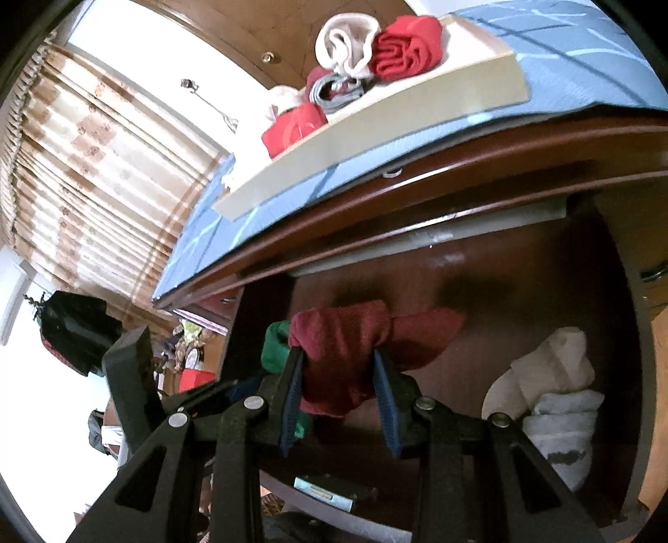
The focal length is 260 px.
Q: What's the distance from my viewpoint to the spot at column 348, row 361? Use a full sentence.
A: The spot at column 348, row 361 is at a depth of 4.3in.
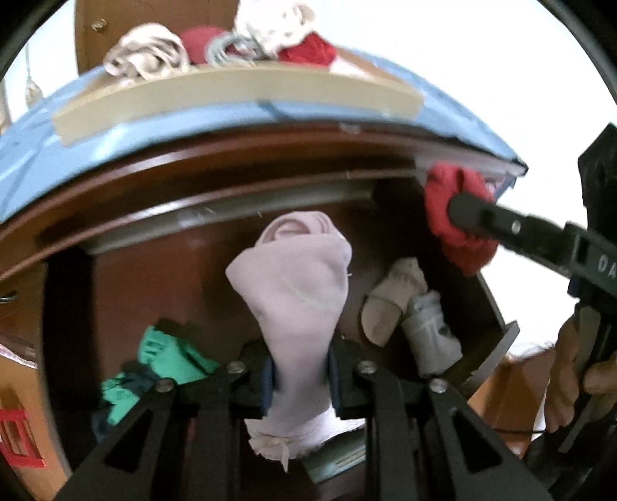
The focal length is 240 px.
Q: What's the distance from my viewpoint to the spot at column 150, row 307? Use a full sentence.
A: The spot at column 150, row 307 is at a depth of 8.6in.
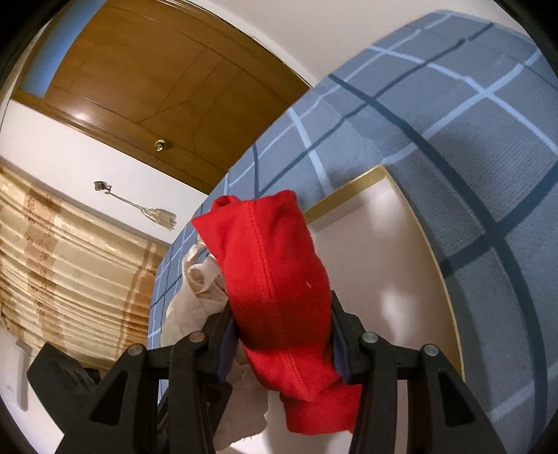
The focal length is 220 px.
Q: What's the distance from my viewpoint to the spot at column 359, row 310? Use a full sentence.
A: The spot at column 359, row 310 is at a depth of 5.7in.
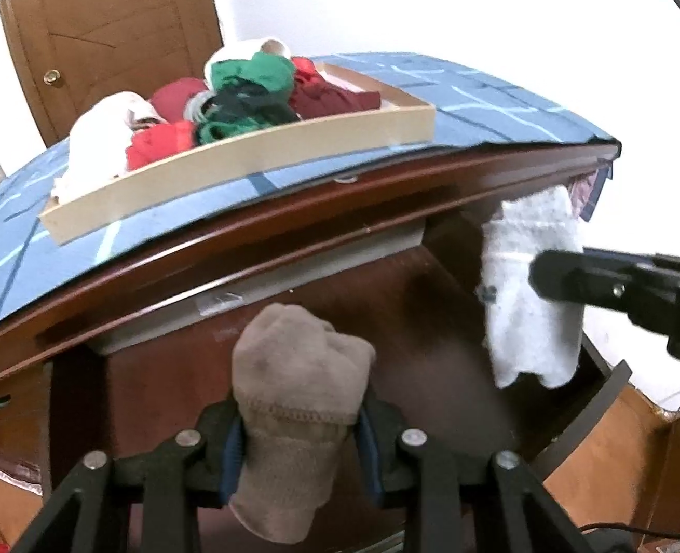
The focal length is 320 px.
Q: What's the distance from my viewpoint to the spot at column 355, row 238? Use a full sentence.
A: The spot at column 355, row 238 is at a depth of 9.8in.
